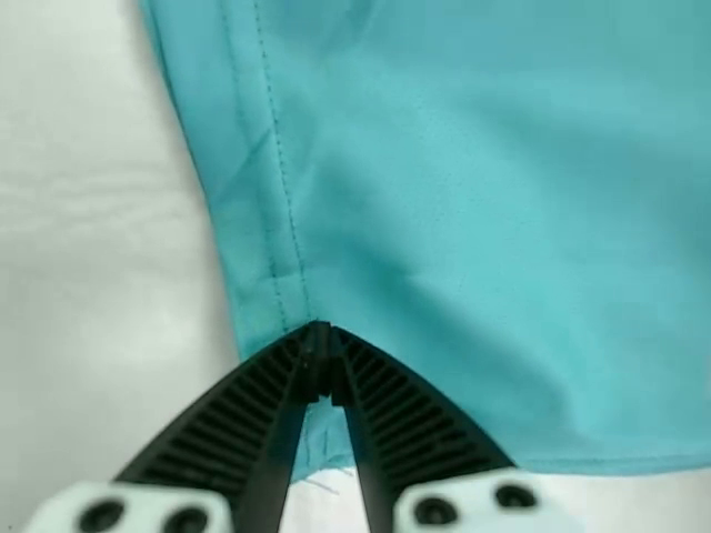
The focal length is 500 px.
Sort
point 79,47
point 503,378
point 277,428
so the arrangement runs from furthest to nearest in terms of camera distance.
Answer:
point 503,378, point 79,47, point 277,428

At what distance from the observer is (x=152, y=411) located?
15.0 cm

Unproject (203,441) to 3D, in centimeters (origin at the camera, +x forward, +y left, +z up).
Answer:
(8.9, 2.7, -3.1)

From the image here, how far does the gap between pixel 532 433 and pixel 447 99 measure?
0.10m

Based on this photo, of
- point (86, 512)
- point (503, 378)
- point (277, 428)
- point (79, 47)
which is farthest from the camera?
point (503, 378)

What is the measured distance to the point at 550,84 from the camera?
0.388 feet

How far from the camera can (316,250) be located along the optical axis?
13.0 centimetres

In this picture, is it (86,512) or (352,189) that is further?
(352,189)

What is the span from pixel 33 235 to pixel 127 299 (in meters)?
0.03

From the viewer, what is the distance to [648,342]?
140 mm

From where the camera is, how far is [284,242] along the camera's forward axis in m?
0.13

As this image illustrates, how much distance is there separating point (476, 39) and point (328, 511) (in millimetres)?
141

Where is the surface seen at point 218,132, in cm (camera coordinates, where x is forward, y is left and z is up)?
(12.0, 3.3, 3.2)

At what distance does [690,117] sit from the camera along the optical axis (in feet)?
0.39

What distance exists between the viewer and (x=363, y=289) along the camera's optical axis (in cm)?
13.4

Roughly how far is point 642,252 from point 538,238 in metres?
0.03

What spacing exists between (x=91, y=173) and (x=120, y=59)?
0.095ft

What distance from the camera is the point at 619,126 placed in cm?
12.1

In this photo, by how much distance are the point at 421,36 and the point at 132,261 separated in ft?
0.30

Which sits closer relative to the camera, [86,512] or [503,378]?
[86,512]

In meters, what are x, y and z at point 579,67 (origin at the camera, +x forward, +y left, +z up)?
(0.117, -0.052, 0.047)

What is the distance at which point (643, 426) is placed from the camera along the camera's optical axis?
145 mm

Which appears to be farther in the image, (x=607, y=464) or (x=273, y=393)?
(x=607, y=464)
